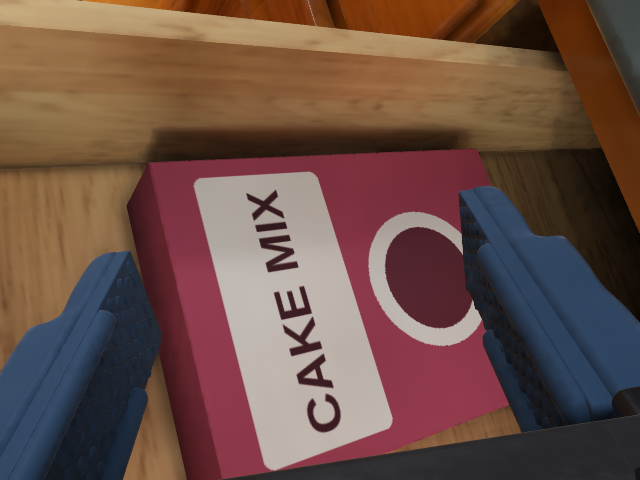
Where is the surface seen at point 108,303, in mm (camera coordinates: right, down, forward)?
(-47, 14, 130)

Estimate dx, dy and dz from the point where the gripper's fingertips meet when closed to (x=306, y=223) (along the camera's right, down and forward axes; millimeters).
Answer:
(-1, -14, 87)

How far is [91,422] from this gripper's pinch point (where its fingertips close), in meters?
0.063

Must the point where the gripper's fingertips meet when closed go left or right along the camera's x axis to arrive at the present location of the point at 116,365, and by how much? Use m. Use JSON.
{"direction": "left", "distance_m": 0.040}

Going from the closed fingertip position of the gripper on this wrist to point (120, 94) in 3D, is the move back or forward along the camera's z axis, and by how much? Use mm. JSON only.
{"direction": "forward", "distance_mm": 53}

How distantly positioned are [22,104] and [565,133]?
324mm

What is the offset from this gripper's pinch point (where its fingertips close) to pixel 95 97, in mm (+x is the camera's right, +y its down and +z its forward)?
(-73, -56, 51)

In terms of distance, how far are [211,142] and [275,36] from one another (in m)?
0.069

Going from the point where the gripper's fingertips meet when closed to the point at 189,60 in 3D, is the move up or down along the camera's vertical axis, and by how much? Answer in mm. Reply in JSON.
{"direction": "up", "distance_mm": 68}

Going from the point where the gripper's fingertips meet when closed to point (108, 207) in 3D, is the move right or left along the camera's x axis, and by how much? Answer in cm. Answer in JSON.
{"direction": "left", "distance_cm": 8.3}

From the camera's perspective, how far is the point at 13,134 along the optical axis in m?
0.211

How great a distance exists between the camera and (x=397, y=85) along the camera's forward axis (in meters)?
0.258

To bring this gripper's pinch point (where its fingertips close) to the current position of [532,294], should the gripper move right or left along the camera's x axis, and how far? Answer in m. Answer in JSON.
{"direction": "right", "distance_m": 0.042}

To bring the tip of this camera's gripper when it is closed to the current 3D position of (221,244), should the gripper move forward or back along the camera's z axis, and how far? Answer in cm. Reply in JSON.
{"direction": "forward", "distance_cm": 6.5}

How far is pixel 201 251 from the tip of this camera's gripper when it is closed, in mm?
71

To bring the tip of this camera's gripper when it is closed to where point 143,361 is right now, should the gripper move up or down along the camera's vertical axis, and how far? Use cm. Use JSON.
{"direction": "down", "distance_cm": 2.2}

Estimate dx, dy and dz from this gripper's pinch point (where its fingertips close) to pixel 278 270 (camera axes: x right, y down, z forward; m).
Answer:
(-0.011, 0.005, 0.073)

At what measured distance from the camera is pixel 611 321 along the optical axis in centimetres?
9.2

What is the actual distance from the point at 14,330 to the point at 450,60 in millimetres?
202

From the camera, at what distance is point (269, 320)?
0.711ft
